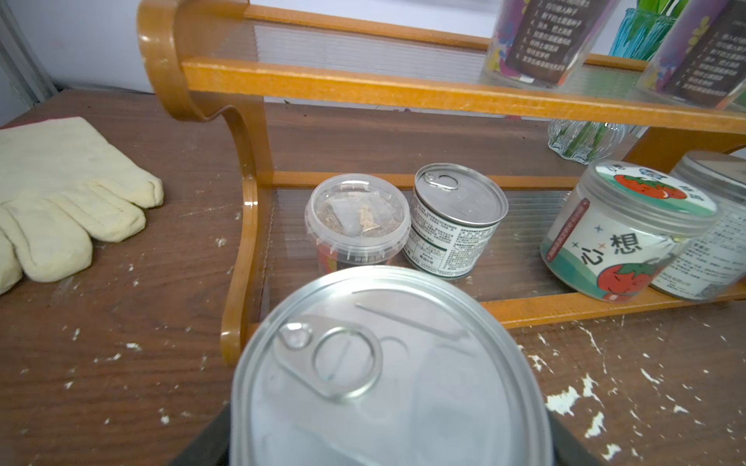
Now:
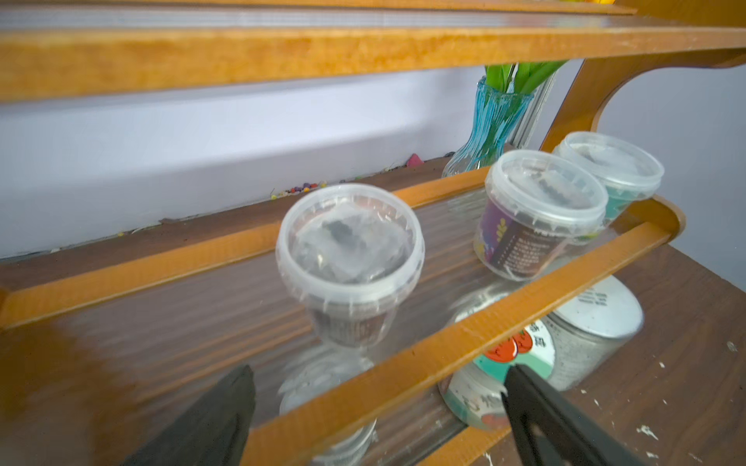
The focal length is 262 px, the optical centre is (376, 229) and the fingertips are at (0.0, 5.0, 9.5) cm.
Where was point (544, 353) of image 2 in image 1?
[702, 203]
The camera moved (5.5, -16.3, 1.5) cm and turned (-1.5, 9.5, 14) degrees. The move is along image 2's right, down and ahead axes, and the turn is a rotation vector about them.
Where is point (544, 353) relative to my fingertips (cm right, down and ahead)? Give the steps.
Match in image 1: (702, 203)
Lens distortion: small
With the camera's turn undone = (702, 203) rotated by (1.5, -9.5, -14) degrees = (598, 139)
Shift in y = 139 - 353 = -214 px
Pixels from centre = 139 - 229 = -90 px
Depth = (focal length · move down - pixels from centre · move ahead) / shift = (262 · (-16.3) - (-90) · 1.5) / (-214) = (-4270.6 - (-135)) / (-214) = -4135.6 / (-214) = 19.3 cm
Right of the camera ≈ 12.4 cm
Down from the camera ≈ 8.6 cm
From the fingertips = (right, down, depth) - fingertips = (12.4, 8.6, 19.3) - (0.0, 5.0, 9.5) = (12.4, 3.6, 9.8) cm
Between the fingers? no
